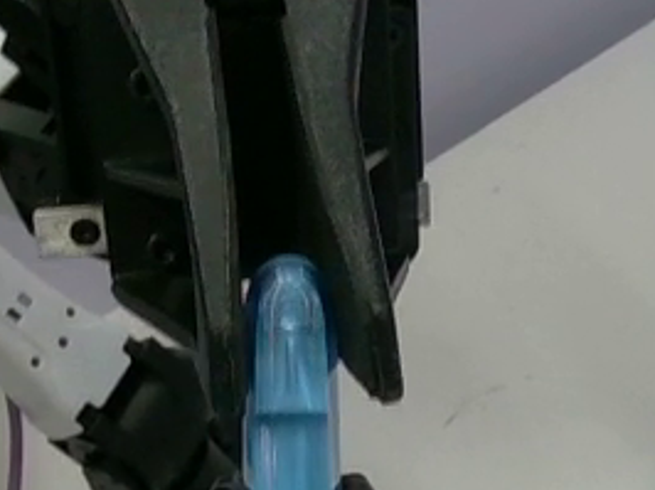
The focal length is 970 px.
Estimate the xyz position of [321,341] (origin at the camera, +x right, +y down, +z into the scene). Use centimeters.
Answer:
(-0.1, 1.3, 13.1)

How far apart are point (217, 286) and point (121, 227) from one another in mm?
57

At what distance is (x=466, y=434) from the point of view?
1.910 ft

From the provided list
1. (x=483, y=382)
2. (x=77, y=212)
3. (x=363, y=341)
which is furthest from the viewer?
(x=483, y=382)

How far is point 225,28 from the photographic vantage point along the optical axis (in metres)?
0.165

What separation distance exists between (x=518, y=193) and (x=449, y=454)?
0.755 feet

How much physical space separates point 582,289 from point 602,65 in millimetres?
243

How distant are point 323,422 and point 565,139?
0.654 m

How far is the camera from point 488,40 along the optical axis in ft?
2.690

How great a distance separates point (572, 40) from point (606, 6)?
0.124 feet

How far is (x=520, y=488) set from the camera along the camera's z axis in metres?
0.535

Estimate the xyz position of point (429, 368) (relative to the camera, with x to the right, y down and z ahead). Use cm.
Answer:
(6.7, 8.2, 63.9)

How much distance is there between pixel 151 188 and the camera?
171mm

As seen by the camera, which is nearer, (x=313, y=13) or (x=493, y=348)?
(x=313, y=13)

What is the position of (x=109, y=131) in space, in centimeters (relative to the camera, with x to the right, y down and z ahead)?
(-4.0, -2.0, 17.8)

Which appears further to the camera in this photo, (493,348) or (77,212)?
(493,348)

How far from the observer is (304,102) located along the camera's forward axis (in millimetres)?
137

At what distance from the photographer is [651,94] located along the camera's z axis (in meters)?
0.734

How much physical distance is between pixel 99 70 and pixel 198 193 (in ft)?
0.185

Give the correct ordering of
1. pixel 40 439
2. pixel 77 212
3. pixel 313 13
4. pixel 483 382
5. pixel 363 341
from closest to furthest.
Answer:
pixel 363 341 < pixel 313 13 < pixel 77 212 < pixel 483 382 < pixel 40 439

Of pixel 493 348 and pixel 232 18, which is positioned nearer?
pixel 232 18

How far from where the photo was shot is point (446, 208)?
29.76 inches

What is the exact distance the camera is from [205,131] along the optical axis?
0.134m
